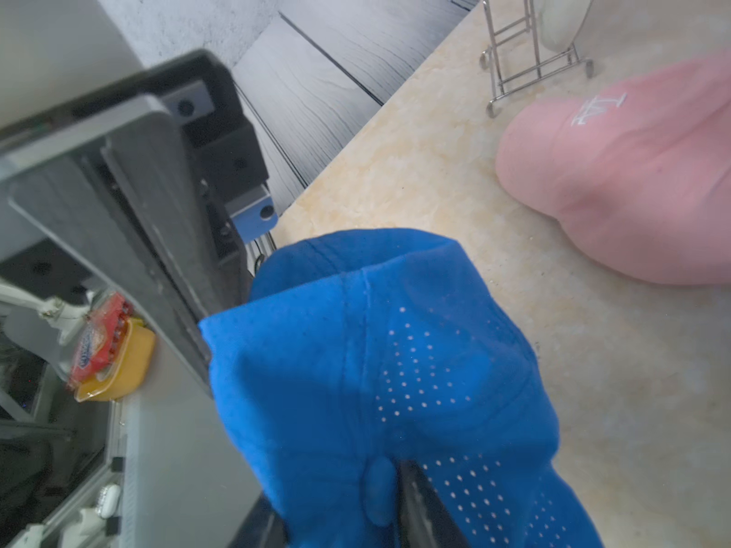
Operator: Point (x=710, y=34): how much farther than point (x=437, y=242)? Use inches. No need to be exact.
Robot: 10
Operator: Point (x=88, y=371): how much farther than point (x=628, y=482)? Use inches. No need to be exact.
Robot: 17
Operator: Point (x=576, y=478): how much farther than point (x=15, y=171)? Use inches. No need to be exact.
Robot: 7
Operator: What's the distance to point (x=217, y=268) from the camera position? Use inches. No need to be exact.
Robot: 4
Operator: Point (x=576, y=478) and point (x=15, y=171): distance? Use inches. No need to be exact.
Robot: 15
